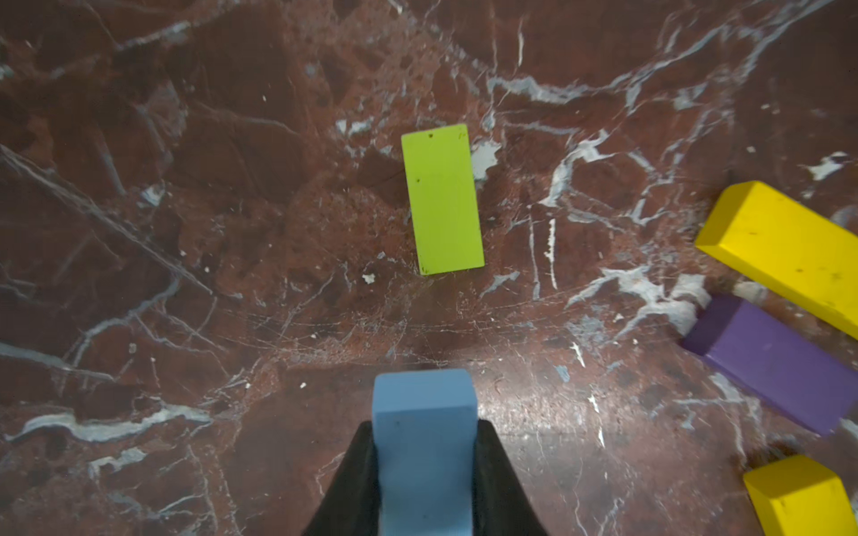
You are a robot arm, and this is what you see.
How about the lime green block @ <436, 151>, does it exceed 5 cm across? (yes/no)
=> no
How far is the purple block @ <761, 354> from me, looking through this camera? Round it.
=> 13 cm
